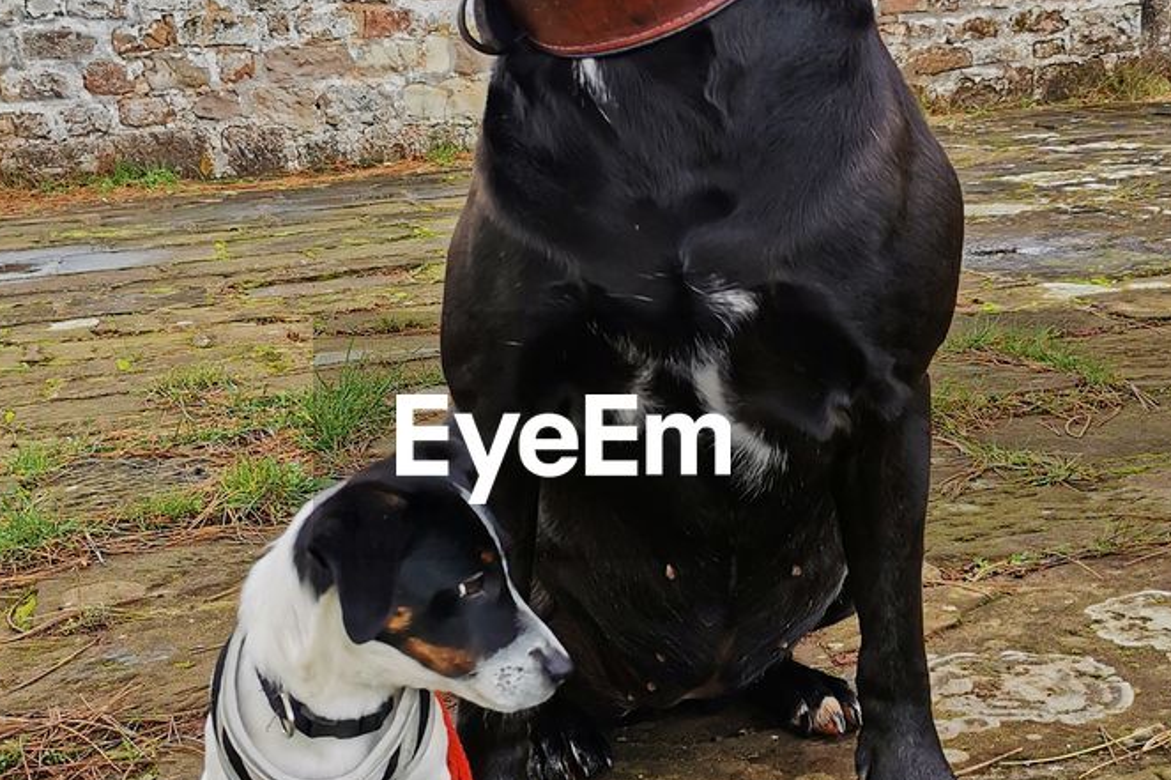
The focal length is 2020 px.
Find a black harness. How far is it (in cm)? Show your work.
Location: (298, 718)
Edges: (209, 733), (398, 773)
Span in pixels = √((398 − 209)² + (773 − 733)²) = 193 px
Physical span ≈ 9.5 cm
Distance = focal length × physical span ÷ span in pixels = 2020 × 9.5 ÷ 193 = 99.4 cm
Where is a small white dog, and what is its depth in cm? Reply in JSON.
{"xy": [354, 727], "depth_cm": 98.6}
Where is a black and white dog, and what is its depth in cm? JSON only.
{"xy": [625, 158], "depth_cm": 109.5}
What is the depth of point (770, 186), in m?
1.084
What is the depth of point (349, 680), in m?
0.981
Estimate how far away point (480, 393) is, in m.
1.145
